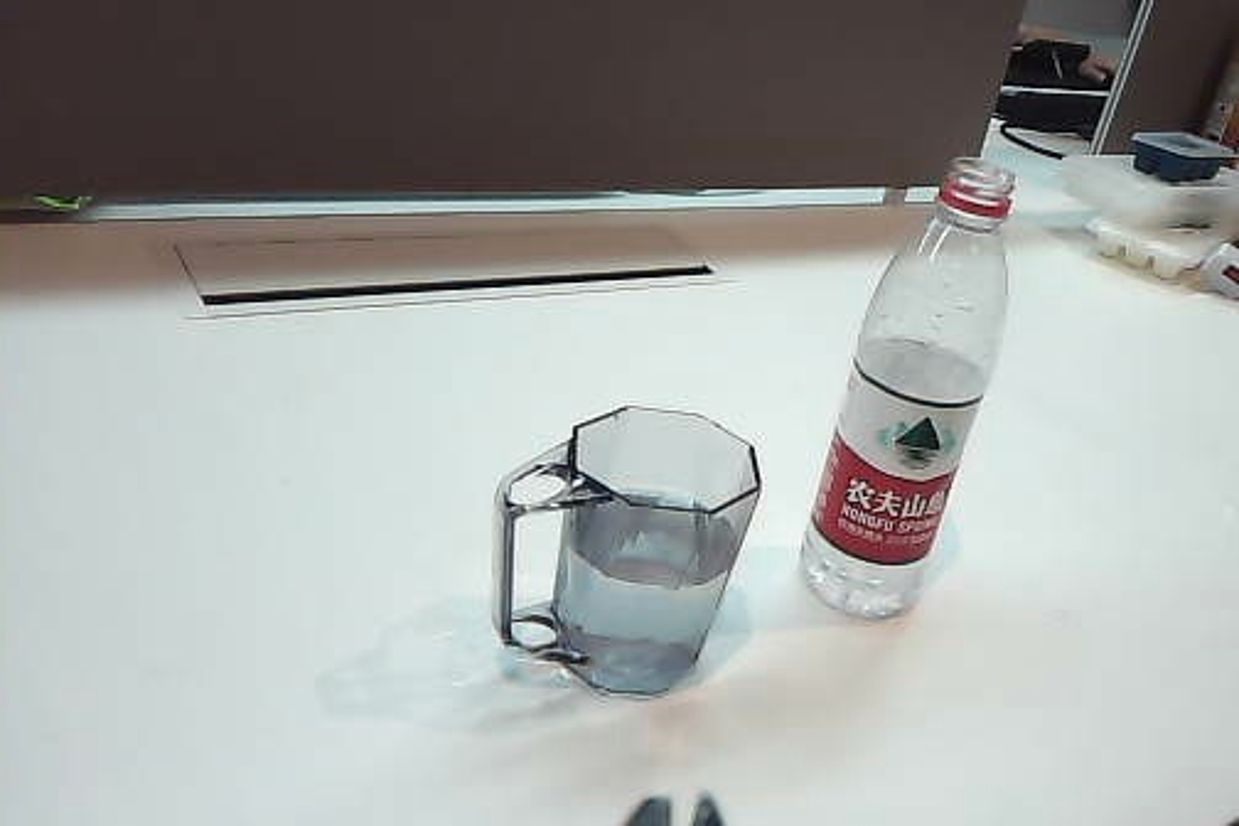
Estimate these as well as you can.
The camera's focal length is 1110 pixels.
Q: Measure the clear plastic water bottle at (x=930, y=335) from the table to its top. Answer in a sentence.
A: The clear plastic water bottle at (x=930, y=335) rises 8.7 in from the table.
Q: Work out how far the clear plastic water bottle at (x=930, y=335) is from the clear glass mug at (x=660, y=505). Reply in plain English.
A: Straight-line distance, the clear plastic water bottle at (x=930, y=335) to the clear glass mug at (x=660, y=505): 5.8 in.
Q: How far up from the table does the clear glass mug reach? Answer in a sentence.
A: In this pose, the height of the clear glass mug is 4.1 in.
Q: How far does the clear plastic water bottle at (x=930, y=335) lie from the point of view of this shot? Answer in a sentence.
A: The clear plastic water bottle at (x=930, y=335) appears at a camera distance of 19.7 in.
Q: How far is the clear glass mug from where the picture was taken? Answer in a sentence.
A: The range from the camera to the clear glass mug is 17.2 in.
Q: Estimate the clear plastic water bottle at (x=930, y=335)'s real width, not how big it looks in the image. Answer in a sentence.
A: The span of the clear plastic water bottle at (x=930, y=335) from edge to edge is 2.4 in.
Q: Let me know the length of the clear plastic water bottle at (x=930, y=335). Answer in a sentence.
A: The physical length of the clear plastic water bottle at (x=930, y=335) comes to roughly 9.1 in.
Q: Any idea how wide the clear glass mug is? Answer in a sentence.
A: From the image, the width of the clear glass mug is estimated at 4.0 in.
